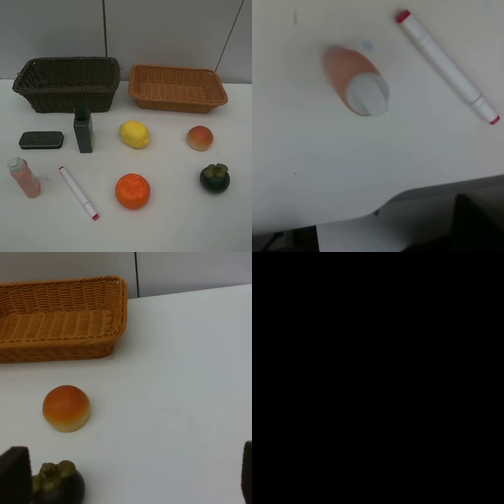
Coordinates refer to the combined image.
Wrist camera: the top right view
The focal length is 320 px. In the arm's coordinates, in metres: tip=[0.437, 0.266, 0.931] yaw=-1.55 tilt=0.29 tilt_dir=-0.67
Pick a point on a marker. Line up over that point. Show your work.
Marker: pixel (447, 65)
Spot straight below the gripper: (311, 131)
Error right in the image: about 0.117 m
Error up in the image: about 0.055 m
Image right, in the arm's axes = (cos(yaw), sin(yaw)) = (cos(-1.55), sin(-1.55)) = (0.021, -1.000)
Image up, in the arm's axes = (-sin(yaw), cos(yaw)) = (1.000, 0.021)
Move = error right * image right + error up * image up = 0.117 * (0.021, -1.000) + 0.055 * (1.000, 0.021) = (0.057, -0.116) m
Goal = tip + move = (0.437, 0.266) + (0.057, -0.116) = (0.494, 0.150) m
Distance to move = sqrt(0.057^2 + (-0.116)^2) = 0.129 m
Lined up already (within 0.02 m)? 0.129 >= 0.02, so no
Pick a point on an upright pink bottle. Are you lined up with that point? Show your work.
Upright pink bottle: pixel (357, 87)
Spot straight below the gripper: (311, 131)
Error right in the image: about 0.039 m
Error up in the image: about 0.037 m
Image right, in the arm's axes = (cos(yaw), sin(yaw)) = (cos(-1.55), sin(-1.55)) = (0.021, -1.000)
Image up, in the arm's axes = (-sin(yaw), cos(yaw)) = (1.000, 0.021)
Move = error right * image right + error up * image up = 0.039 * (0.021, -1.000) + 0.037 * (1.000, 0.021) = (0.038, -0.038) m
Goal = tip + move = (0.437, 0.266) + (0.038, -0.038) = (0.475, 0.228) m
Distance to move = sqrt(0.038^2 + (-0.038)^2) = 0.054 m
Lined up (within 0.02 m)? 0.054 >= 0.02, so no
